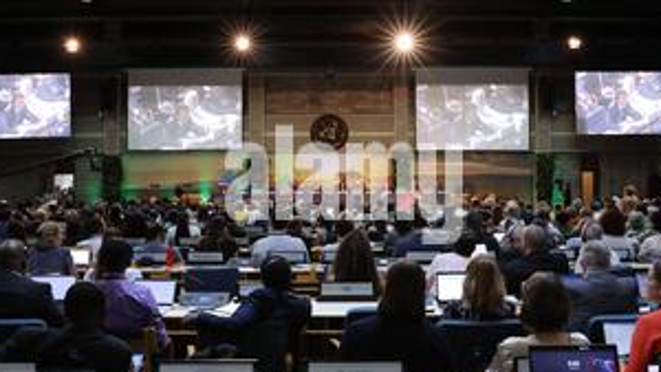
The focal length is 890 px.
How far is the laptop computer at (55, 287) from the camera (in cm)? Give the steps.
Opposite edges: (31, 278), (76, 278)
Actual size ≈ 32.3 cm
Size in the image = 76 - 31 = 45 px
Distance from the camera = focal length · actual size / size in the image = 890 · 32.3 / 45 = 638.8 cm
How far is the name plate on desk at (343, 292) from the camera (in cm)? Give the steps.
Opposite edges: (319, 291), (375, 292)
Actual size ≈ 40.2 cm
Size in the image = √((375 - 319)² + (292 - 291)²) = 56 px
Distance from the camera = focal length · actual size / size in the image = 890 · 40.2 / 56 = 638.9 cm
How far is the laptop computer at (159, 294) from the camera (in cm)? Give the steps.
Opposite edges: (135, 281), (176, 281)
Actual size ≈ 28.3 cm
Size in the image = 176 - 135 = 41 px
Distance from the camera = focal length · actual size / size in the image = 890 · 28.3 / 41 = 614.3 cm
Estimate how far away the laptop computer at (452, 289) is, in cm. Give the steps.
Opposite edges: (435, 288), (463, 288)
Actual size ≈ 20.9 cm
Size in the image = 463 - 435 = 28 px
Distance from the camera = focal length · actual size / size in the image = 890 · 20.9 / 28 = 664.3 cm
